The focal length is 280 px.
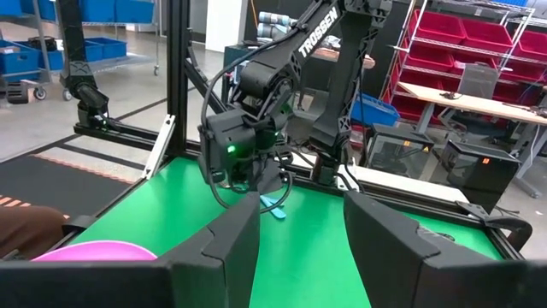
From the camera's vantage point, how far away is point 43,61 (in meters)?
2.880

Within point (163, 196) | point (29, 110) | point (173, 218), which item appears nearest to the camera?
point (173, 218)

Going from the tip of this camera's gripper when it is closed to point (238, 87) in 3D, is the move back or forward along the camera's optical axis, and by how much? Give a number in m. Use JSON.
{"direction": "forward", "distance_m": 0.306}

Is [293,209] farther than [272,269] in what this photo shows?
Yes

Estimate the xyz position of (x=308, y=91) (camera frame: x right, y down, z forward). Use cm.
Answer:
(39.4, -74.4, 327.9)

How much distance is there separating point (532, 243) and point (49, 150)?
3758 mm

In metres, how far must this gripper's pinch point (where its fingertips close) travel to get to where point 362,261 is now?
0.032

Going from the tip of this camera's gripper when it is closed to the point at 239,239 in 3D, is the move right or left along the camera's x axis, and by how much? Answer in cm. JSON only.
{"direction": "left", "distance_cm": 2.0}

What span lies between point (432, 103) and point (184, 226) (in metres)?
2.965

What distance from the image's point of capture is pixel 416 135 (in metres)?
2.232

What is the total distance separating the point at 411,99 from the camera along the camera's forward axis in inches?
136.51

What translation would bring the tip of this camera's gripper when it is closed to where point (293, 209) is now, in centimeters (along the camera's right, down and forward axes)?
(2.7, 9.0, 44.8)

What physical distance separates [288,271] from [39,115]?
121.89 inches

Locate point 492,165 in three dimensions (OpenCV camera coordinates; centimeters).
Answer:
(164.0, 8.0, 206.3)

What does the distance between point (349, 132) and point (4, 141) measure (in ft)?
8.687

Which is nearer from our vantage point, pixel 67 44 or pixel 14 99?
pixel 67 44

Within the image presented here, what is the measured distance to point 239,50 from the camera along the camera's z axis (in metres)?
2.502

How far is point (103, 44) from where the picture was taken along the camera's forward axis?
11.181 feet

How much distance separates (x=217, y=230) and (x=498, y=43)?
4601mm

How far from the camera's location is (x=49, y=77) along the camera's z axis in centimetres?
295.8

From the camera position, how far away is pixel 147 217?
0.468 meters

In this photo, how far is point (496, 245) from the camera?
0.548 metres

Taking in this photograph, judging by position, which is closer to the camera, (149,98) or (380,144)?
(380,144)

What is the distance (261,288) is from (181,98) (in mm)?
426

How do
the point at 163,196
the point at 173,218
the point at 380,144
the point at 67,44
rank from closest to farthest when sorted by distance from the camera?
the point at 173,218 < the point at 163,196 < the point at 67,44 < the point at 380,144

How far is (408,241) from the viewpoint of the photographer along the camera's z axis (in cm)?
6.7

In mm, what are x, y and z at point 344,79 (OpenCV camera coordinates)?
(135, -144, 533)
